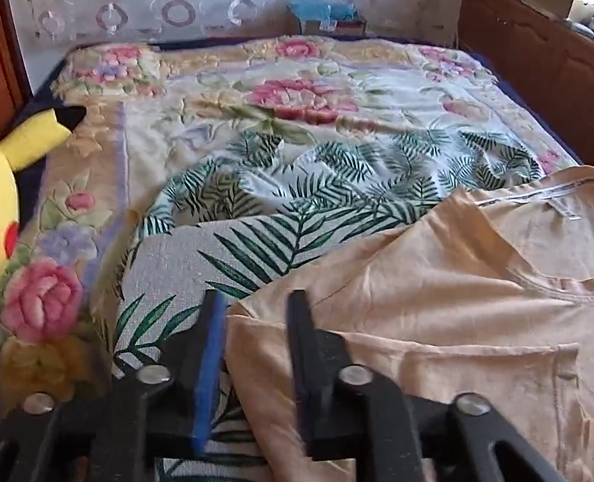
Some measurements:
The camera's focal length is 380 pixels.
Weighing the spot at pixel (186, 113) against the leaf-print blanket at (204, 264) for camera distance, the nearer is the leaf-print blanket at (204, 264).
The camera depth at the spot at pixel (489, 75) is 1163mm.
The distance between the lens and the peach T-shirt at (453, 308) is 193mm.
In camera coordinates, the floral bedspread at (297, 103) has a depth of 867mm.
The spot at pixel (19, 61) has a depth from the camera of 732mm.
